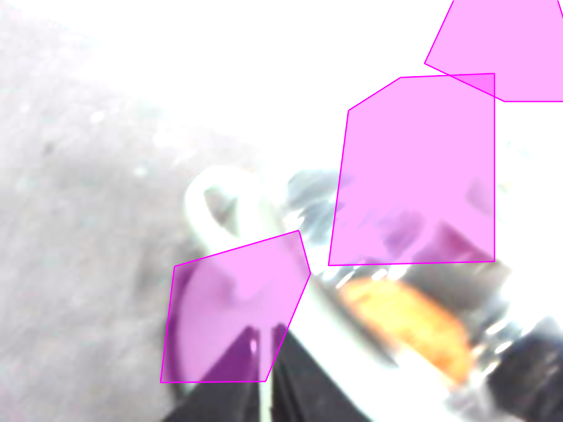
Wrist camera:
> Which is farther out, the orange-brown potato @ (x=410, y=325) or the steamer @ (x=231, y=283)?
The orange-brown potato, I'd say.
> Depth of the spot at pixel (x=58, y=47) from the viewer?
The depth is 623 mm.
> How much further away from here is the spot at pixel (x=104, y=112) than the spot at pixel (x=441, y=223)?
About 243 mm.
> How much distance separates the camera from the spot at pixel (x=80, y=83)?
About 583 mm from the camera.
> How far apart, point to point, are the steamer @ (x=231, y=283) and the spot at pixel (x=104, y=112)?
Straight line: 342 mm.
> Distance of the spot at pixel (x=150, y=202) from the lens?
Around 473 mm.
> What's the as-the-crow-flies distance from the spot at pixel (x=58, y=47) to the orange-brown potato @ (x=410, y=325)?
My estimate is 504 mm.
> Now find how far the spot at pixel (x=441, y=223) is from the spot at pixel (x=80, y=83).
Best guess: 426 mm.
